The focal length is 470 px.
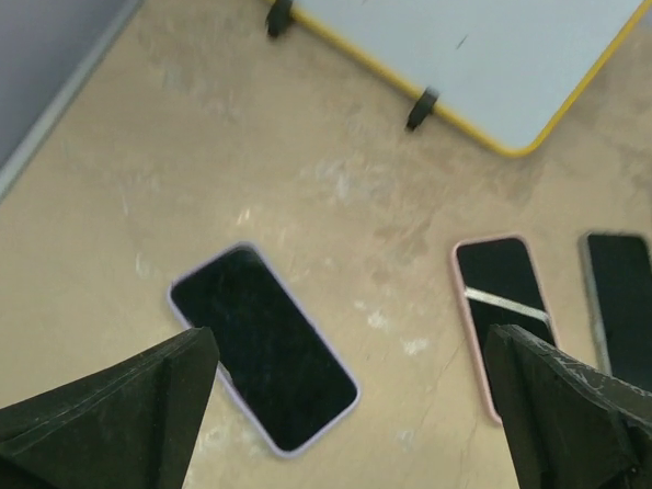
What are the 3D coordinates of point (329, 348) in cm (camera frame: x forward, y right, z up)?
(34.9, 0.3, -7.7)

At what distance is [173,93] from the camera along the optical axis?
0.410 meters

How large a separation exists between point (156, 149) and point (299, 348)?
19.5 cm

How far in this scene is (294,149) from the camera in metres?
0.408

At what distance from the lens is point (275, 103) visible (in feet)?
1.377

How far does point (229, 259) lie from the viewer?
364mm

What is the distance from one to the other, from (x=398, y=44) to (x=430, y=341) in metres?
0.250

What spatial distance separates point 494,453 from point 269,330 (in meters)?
0.197

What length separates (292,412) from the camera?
0.332 metres

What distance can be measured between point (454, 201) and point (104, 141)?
0.951 feet

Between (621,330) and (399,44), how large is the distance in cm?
31.2

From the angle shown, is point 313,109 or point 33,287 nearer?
point 33,287

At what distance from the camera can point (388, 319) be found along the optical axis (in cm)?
37.1

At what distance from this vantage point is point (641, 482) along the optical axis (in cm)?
6.2

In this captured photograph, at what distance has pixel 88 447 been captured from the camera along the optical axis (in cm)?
8.7

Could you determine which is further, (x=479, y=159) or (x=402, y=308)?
(x=479, y=159)

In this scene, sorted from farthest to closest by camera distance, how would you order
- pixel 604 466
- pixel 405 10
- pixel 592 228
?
pixel 592 228, pixel 405 10, pixel 604 466

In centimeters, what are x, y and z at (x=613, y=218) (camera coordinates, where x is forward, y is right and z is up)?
(42.6, 27.7, 2.5)

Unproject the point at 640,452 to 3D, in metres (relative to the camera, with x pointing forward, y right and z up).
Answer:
(0.063, 0.046, -0.030)

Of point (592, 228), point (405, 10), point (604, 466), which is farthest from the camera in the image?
point (592, 228)

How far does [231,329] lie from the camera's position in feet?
1.137

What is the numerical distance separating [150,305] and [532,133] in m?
0.333
